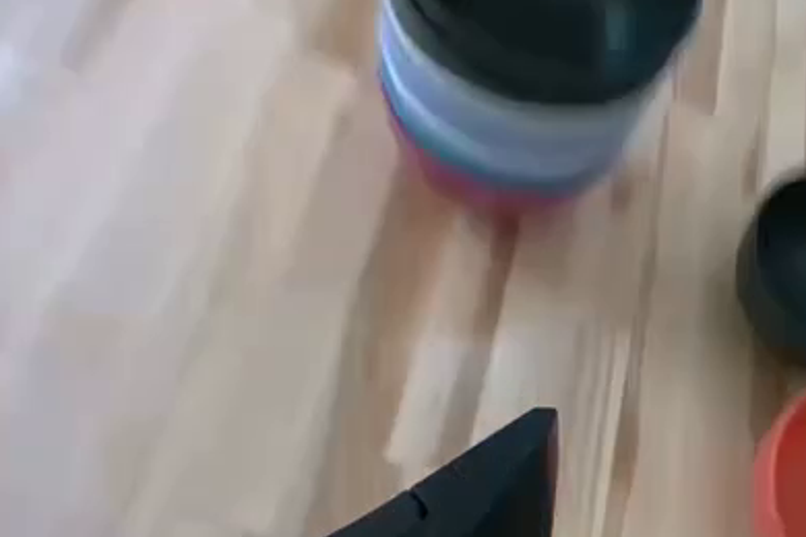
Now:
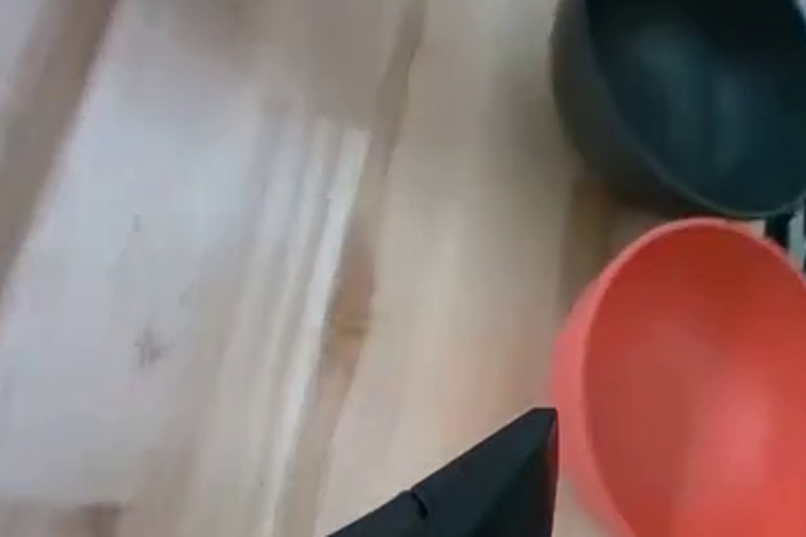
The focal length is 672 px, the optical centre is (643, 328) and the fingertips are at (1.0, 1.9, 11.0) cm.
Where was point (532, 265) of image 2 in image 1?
[731, 422]
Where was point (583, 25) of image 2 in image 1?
[756, 253]
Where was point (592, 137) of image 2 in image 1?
[765, 325]
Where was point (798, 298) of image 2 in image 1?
out of view
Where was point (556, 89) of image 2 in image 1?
[741, 298]
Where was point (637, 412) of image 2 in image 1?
out of view
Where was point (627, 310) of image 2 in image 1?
[797, 448]
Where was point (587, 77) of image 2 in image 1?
[760, 286]
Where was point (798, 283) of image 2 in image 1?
out of view
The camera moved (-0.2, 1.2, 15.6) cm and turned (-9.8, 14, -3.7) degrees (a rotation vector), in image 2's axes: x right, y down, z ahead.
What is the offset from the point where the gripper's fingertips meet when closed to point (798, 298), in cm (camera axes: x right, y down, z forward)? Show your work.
Match in image 1: out of view, so can't triangulate
Estimated depth ≈ 30.8 cm
Right of the camera = (x − centre x) × depth ÷ focal length = (798 − 643) × 30.8 ÷ 672 = 7.1 cm
Down from the camera = (y − centre y) × depth ÷ focal length = (298 − 328) × 30.8 ÷ 672 = -1.4 cm
From the fingertips = (right, down, depth) − fingertips = (7.1, -1.4, 30.8) − (1.0, 1.9, 11.0) = (6.1, -3.3, 19.8) cm
If I closed now, would that point be between the fingertips? no
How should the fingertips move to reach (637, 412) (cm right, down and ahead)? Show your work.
Match in image 1: out of view, so can't triangulate
Estimated depth ≈ 31.3 cm
Right of the camera = (x − centre x) × depth ÷ focal length = (637 − 643) × 31.3 ÷ 672 = -0.3 cm
Down from the camera = (y − centre y) × depth ÷ focal length = (412 − 328) × 31.3 ÷ 672 = 3.9 cm
From the fingertips = (right, down, depth) − fingertips = (-0.3, 3.9, 31.3) − (1.0, 1.9, 11.0) = (-1.3, 2.0, 20.3) cm
If I closed now, would that point be between the fingertips? no
